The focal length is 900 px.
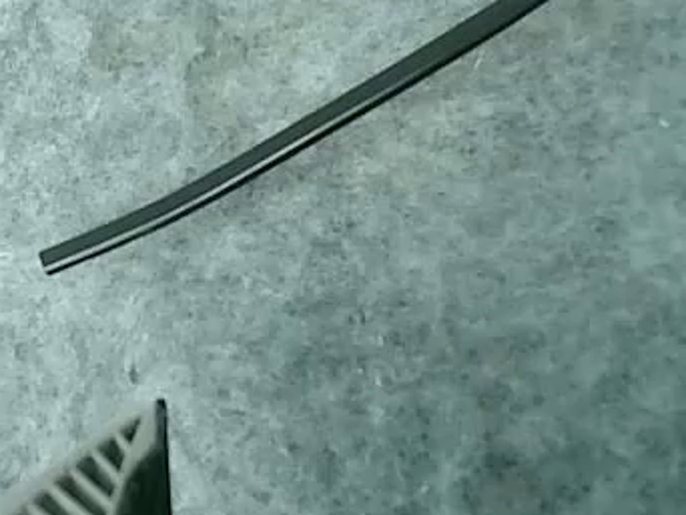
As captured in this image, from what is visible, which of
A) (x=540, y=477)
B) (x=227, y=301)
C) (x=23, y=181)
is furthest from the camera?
(x=23, y=181)

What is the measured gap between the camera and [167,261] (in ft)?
0.56

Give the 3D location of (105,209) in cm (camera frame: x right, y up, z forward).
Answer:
(-4.8, 1.0, 17.9)

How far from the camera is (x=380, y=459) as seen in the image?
5.93 inches

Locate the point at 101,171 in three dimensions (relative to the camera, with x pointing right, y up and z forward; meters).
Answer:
(-0.049, 0.018, 0.182)

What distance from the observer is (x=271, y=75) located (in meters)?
0.18

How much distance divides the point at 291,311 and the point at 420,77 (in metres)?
0.05

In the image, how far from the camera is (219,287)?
168 millimetres

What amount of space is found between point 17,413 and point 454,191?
9.5 centimetres

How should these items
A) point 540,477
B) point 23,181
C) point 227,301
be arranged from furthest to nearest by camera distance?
point 23,181
point 227,301
point 540,477

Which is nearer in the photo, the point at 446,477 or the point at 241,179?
the point at 446,477

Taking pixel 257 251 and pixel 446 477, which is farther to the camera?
pixel 257 251

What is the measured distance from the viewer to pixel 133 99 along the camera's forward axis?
18.4cm

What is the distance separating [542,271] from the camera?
151 mm

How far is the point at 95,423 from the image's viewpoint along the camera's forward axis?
16.8cm

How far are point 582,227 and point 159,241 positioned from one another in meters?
0.08

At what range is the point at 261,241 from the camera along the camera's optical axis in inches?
6.61

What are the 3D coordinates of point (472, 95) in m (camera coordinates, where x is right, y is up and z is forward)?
(0.023, 0.029, 0.163)

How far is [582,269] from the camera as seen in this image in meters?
0.15

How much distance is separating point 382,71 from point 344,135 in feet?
0.04

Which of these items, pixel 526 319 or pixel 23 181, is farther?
pixel 23 181

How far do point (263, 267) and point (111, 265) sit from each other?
1.28 inches

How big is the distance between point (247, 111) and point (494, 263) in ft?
0.19
